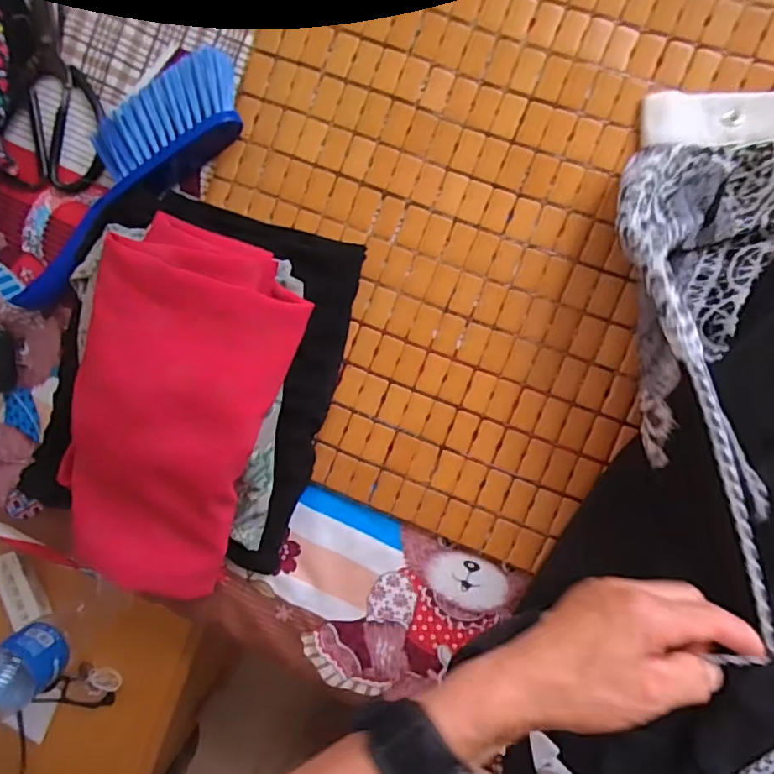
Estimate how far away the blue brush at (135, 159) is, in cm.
46.7
